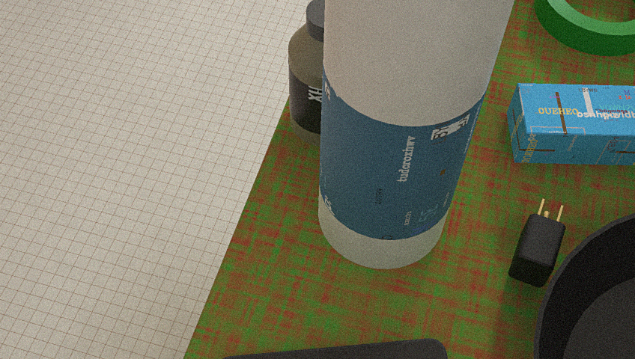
Question: Do you think point column 40, row 277 or point column 269, row 348 is closer to the camera?
(a) point column 269, row 348
(b) point column 40, row 277
Answer: a

Question: Am I right that point column 354, row 126 is closer to the camera than point column 596, row 258, or not?
(a) Yes
(b) No
Answer: a

Question: distance camera the charger seen at column 538, row 248
(a) 46.7 cm
(b) 92.8 cm
Answer: a

Question: I need to know if point column 302, row 197 is closer than 79 cm to the camera.
(a) No
(b) Yes
Answer: b

Question: Point column 457, row 194 — depth?
(a) 52.6 cm
(b) 274.5 cm
(c) 158.2 cm
(d) 91.2 cm
Answer: a

Question: Point column 399, row 213 is how far from the camera?
(a) 19.9 cm
(b) 43.2 cm
Answer: b

